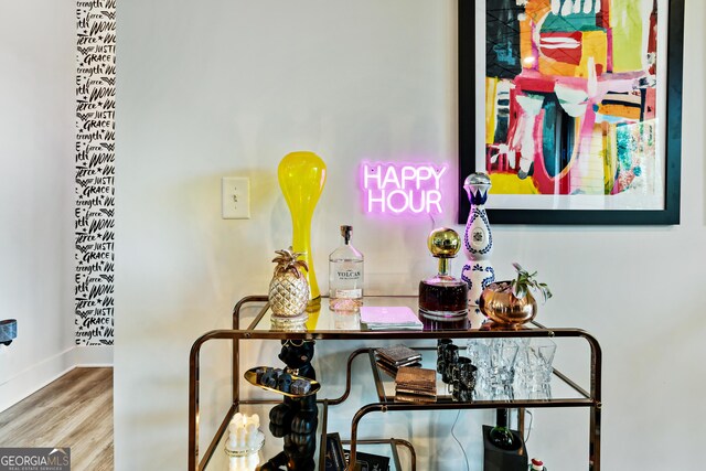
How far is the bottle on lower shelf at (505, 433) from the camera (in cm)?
106.3
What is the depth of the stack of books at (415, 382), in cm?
83.7
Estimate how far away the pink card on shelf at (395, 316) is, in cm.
87.8
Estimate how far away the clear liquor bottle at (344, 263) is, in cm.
102.0
